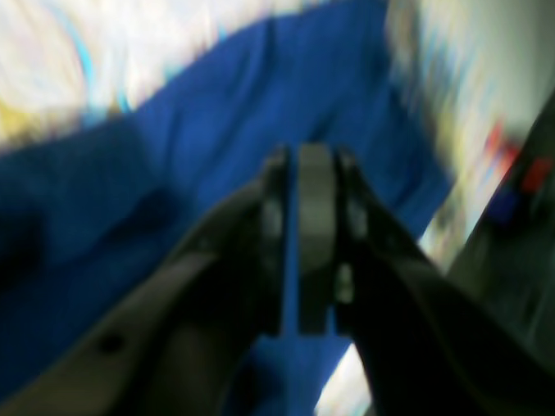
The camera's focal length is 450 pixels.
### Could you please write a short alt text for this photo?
Blurry close-up of crumpled blue fabric

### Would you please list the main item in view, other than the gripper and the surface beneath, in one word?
Fabric

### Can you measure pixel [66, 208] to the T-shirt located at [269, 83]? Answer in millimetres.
That's roughly 136 mm.

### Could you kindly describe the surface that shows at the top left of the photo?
Whitish with colorful markings

